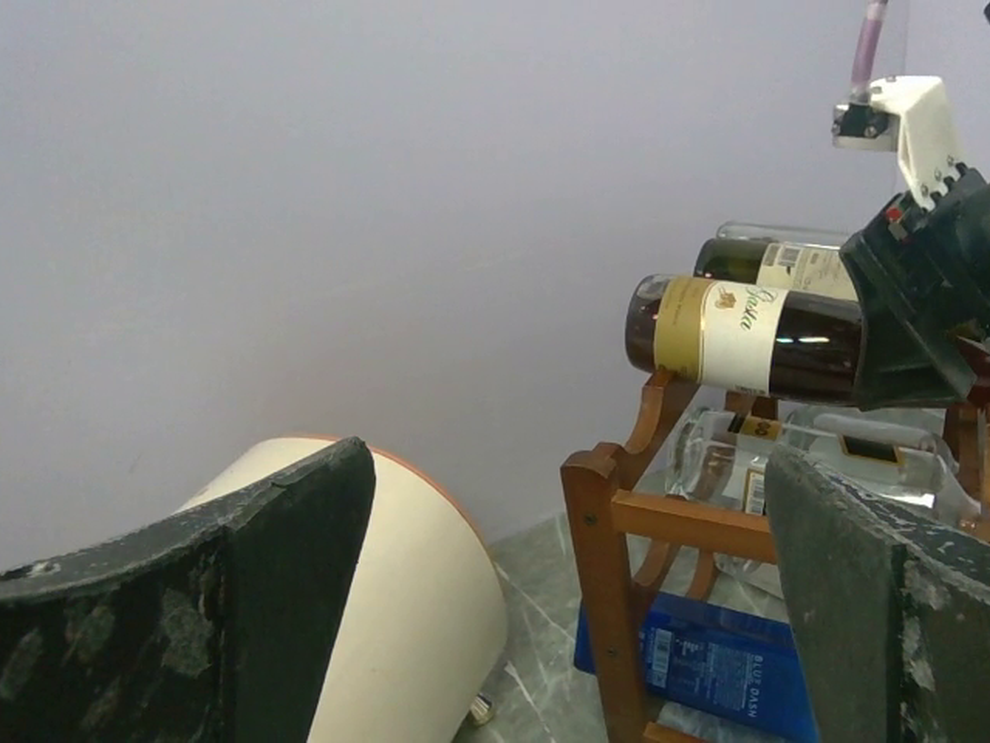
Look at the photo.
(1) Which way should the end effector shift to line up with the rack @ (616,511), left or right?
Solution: Right
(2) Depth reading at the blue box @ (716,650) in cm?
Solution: Around 46.2cm
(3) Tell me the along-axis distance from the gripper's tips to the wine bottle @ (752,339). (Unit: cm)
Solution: Around 21.1cm
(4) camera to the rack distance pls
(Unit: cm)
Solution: Around 37.2cm
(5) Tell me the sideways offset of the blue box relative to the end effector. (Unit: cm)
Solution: 9.1cm right
